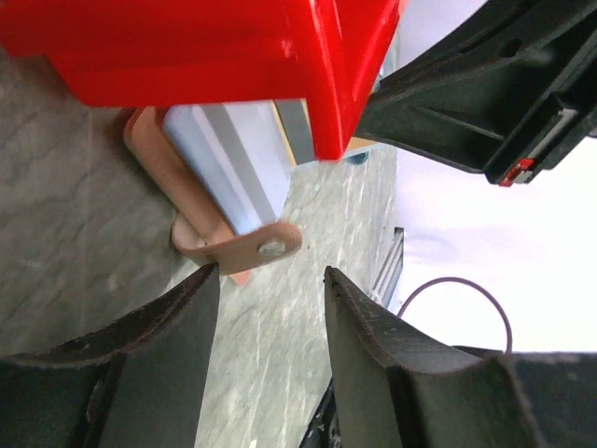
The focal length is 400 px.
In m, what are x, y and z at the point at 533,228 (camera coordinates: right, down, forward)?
(0.336, 0.006, 0.583)

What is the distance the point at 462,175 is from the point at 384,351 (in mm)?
575

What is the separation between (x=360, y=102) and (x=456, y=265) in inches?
24.73

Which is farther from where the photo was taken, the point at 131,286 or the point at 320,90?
the point at 131,286

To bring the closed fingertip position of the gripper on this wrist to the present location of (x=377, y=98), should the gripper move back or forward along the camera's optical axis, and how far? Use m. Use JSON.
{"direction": "forward", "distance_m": 0.047}

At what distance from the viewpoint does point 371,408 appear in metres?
0.069

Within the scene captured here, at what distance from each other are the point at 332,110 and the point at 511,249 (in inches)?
24.61

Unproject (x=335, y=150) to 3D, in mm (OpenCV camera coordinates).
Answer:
(7, -14, 80)

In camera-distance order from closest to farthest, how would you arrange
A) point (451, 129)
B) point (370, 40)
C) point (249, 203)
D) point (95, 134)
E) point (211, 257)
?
point (370, 40) < point (95, 134) < point (211, 257) < point (249, 203) < point (451, 129)

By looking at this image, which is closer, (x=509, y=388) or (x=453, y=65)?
(x=509, y=388)

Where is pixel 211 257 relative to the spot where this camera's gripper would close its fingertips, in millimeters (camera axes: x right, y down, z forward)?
(-23, -6, 4)

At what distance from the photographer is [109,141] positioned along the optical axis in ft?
0.398

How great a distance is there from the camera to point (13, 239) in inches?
3.85

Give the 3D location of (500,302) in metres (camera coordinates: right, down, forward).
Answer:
(0.324, 0.127, 0.652)

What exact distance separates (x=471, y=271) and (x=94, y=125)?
0.642 meters

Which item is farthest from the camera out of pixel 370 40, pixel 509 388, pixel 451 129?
pixel 451 129

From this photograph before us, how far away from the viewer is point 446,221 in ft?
2.082

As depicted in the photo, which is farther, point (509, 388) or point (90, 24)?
point (90, 24)

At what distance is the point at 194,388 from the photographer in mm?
110

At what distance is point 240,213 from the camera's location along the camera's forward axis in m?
0.173

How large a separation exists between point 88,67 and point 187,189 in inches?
2.43

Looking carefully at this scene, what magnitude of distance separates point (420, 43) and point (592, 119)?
0.413m

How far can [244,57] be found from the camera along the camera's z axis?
0.069m

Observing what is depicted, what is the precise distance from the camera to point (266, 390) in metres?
0.247

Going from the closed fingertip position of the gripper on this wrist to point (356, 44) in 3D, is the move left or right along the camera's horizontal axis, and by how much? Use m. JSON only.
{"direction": "right", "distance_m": 0.024}

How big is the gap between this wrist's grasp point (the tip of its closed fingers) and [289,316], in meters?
0.127

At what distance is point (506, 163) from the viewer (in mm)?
202
